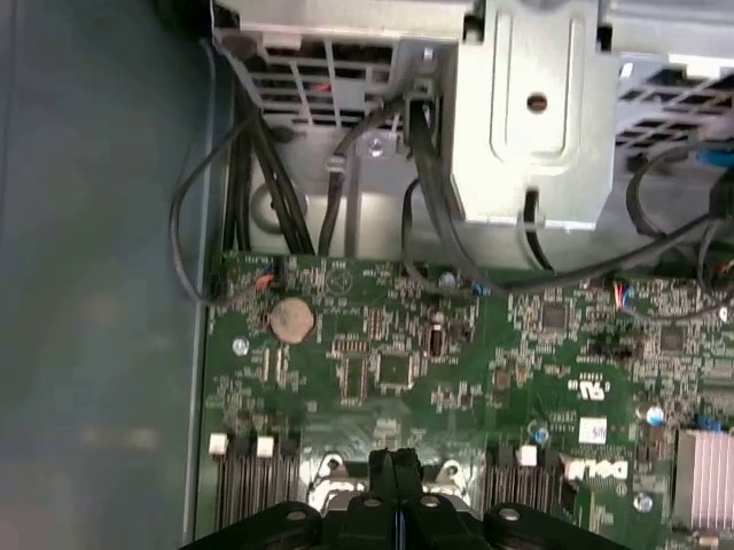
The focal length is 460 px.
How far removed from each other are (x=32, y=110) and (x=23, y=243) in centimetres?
2.9

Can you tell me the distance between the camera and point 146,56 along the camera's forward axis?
14.5 centimetres

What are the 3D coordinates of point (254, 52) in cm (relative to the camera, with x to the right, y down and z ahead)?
(-3.6, -7.4, 14.6)

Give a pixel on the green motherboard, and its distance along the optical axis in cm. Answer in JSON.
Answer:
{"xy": [390, 367], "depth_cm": 21.3}

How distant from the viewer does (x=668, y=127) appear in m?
0.191

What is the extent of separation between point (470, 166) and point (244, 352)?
0.443 feet

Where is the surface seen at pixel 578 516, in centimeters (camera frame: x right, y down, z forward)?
(9.0, 9.9, 18.9)

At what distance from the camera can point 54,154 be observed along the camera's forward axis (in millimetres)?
105

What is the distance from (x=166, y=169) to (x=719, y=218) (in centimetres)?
20.5

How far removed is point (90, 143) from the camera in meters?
0.118

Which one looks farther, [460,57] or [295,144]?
[295,144]

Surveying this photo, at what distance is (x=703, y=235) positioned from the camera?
0.679ft

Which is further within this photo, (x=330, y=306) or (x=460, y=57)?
(x=330, y=306)

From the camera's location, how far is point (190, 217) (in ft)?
0.621

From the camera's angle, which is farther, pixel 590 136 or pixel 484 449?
pixel 484 449

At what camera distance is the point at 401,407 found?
21.3 cm

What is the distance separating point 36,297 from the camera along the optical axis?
0.102 metres

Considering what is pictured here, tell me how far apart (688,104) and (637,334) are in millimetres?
103
